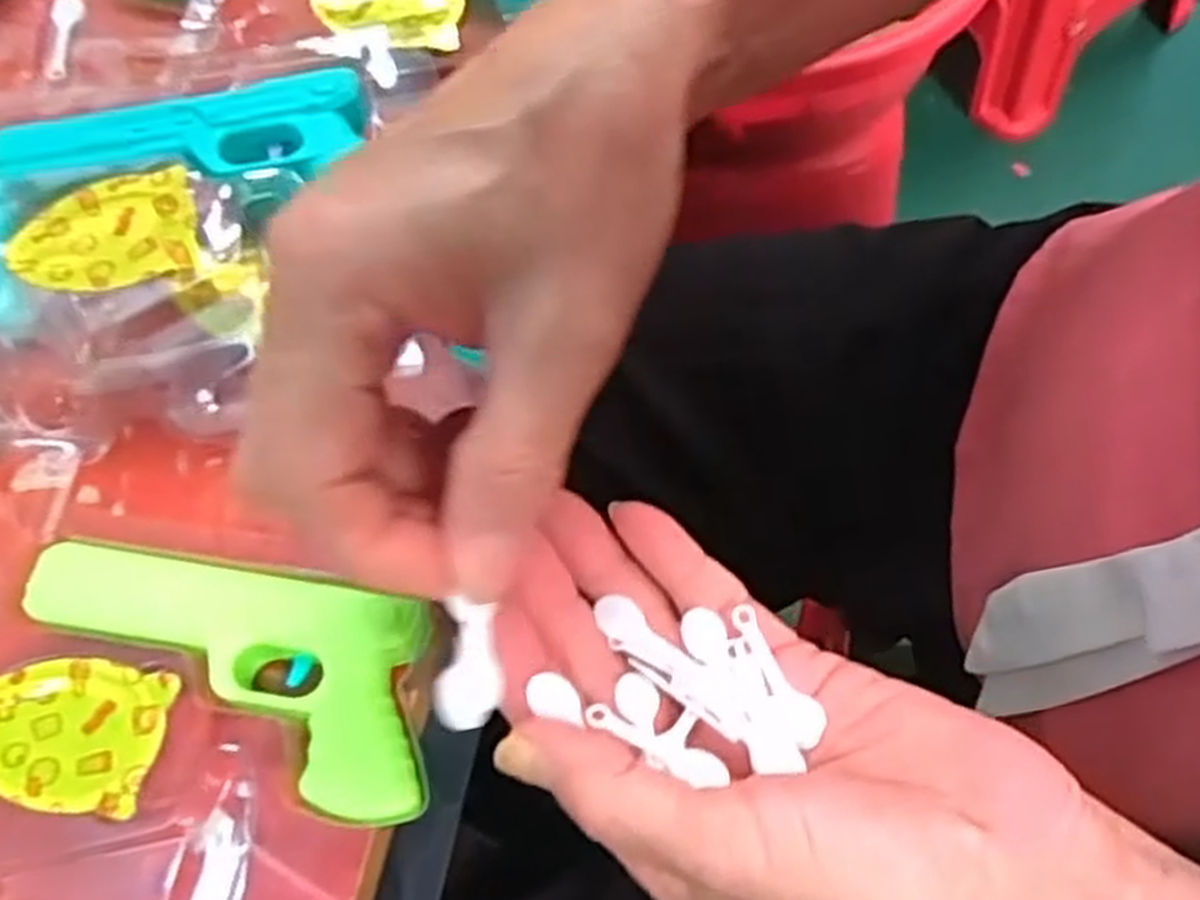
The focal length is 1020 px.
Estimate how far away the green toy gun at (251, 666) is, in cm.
27.6
